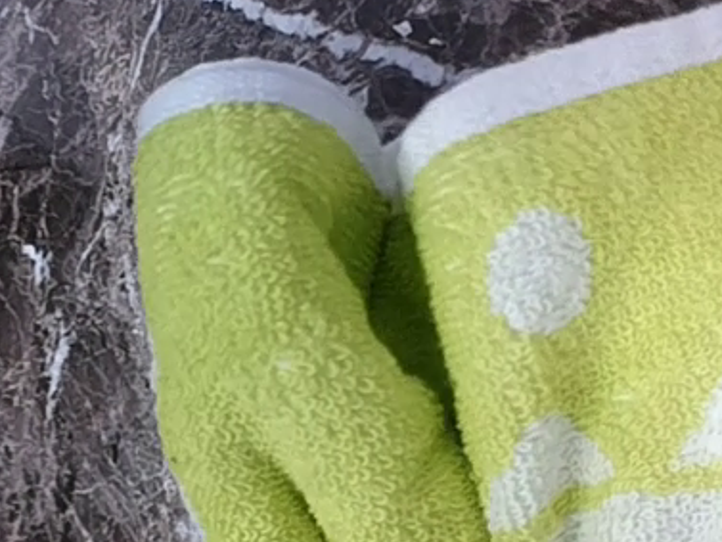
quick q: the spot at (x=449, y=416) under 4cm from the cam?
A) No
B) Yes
A)
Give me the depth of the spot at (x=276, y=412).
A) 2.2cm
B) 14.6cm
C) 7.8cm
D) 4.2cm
C)
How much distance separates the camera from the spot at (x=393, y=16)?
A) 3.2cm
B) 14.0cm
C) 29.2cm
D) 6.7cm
B)
